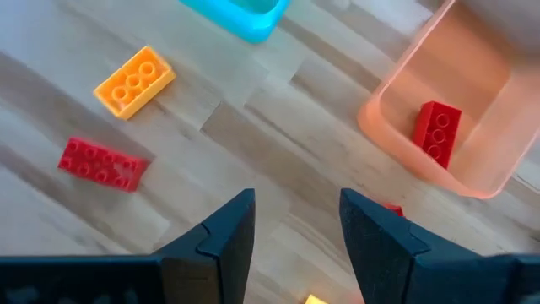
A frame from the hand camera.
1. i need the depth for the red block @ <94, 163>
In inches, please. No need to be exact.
About 9 in
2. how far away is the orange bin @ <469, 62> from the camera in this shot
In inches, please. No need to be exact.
About 12 in
